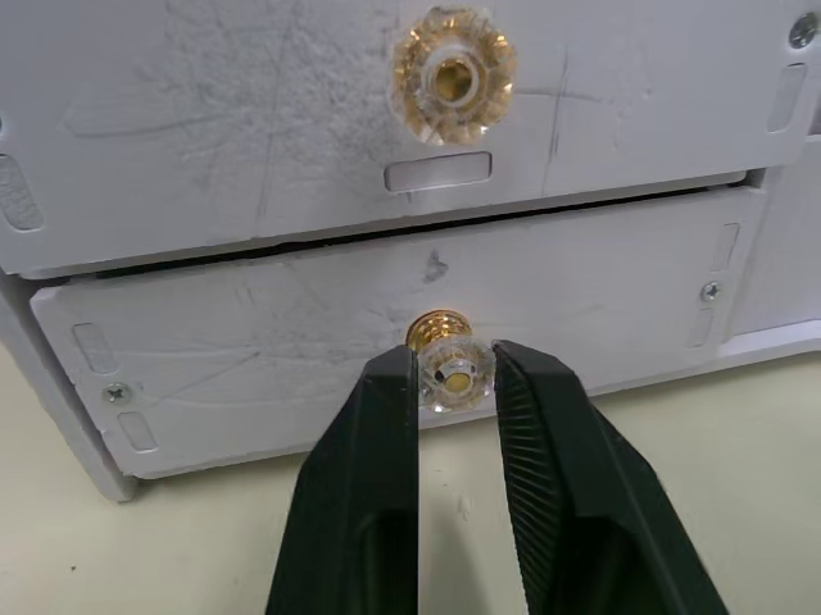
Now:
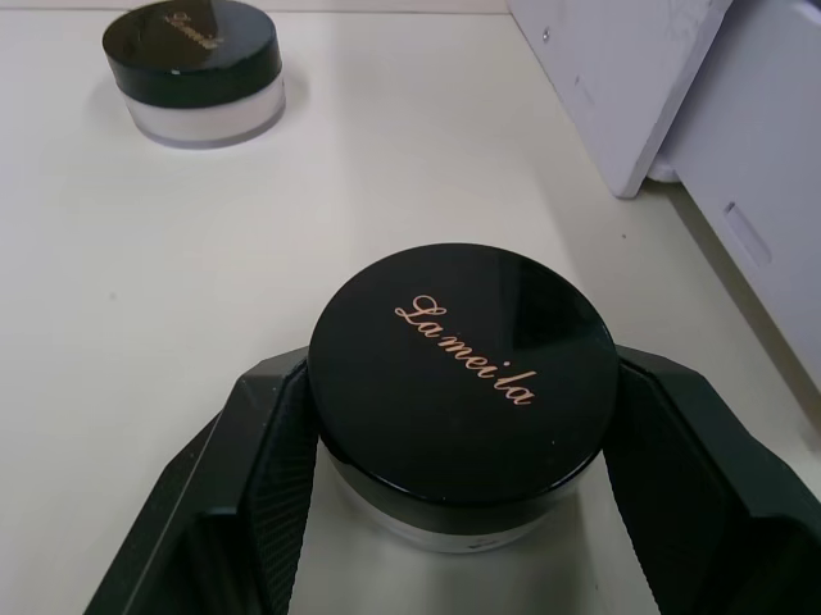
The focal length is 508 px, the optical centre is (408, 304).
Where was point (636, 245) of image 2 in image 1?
[81, 575]
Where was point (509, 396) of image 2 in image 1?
out of view
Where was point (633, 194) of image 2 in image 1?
[127, 496]
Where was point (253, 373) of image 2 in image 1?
on the gripper
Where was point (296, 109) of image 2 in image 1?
out of view
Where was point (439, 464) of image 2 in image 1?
out of view
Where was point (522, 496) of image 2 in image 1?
out of view
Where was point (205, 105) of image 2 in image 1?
out of view
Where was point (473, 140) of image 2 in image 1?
[26, 427]
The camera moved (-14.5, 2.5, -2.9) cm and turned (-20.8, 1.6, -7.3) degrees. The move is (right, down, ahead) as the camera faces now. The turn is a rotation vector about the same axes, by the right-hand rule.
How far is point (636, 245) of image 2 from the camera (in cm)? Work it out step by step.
Match in image 1: (81, 575)
Lens distortion: small
With the camera's turn undone = (81, 575) rotated by (20.8, -1.6, 7.3) degrees = (76, 333)
Parallax in x = 76 - 636 = -560 px
Pixels from centre = 76 - 408 = -332 px
Depth = (focal length * move right - pixels from centre * move ahead) / parallax = (508 * (-14.5) - (-332) * (-2.9)) / (-560) = (-7366 - 962.8) / (-560) = -8328.8 / (-560) = 14.9 cm
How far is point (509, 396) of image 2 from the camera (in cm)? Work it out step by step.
Match in image 1: out of view, so can't triangulate
Estimated depth ~ 7.5 cm
